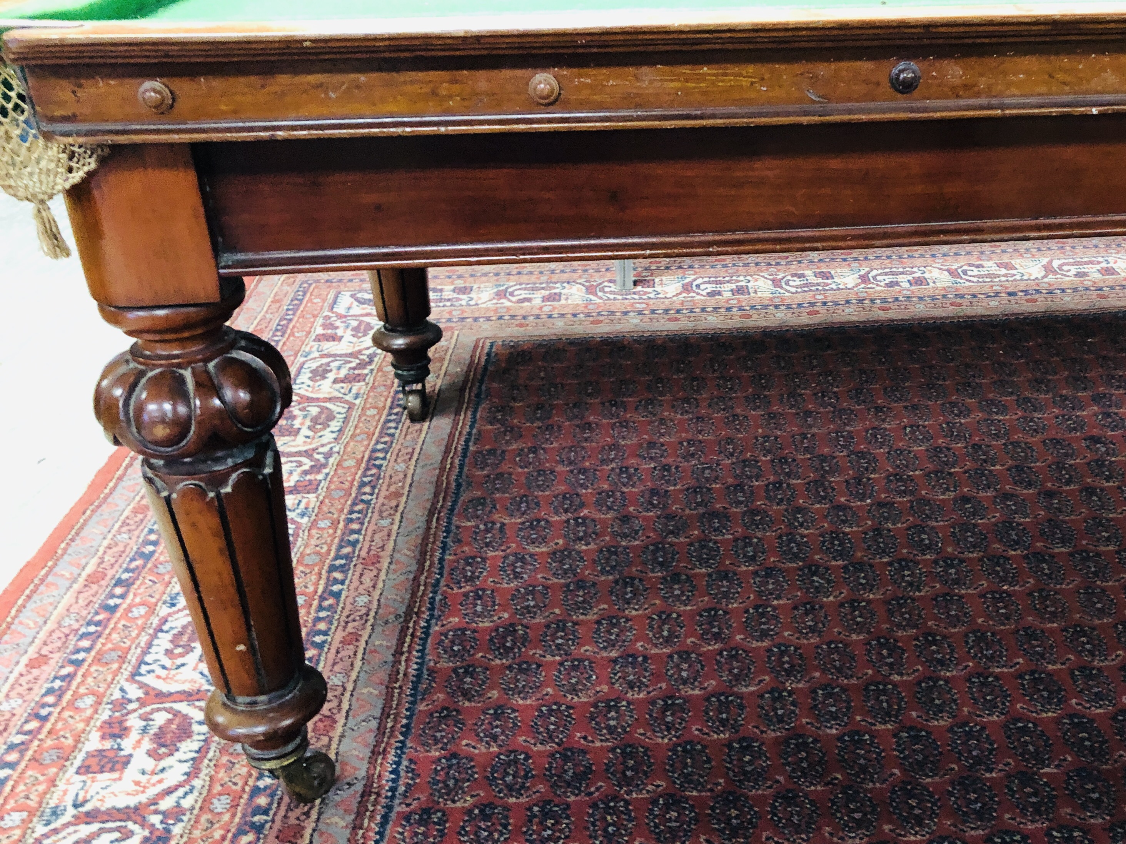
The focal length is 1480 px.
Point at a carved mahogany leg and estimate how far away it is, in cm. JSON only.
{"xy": [222, 515], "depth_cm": 152.3}
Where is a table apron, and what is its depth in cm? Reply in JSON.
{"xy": [669, 90], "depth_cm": 140.4}
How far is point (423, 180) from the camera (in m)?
1.45
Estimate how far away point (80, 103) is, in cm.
133.5
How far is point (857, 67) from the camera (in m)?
1.42
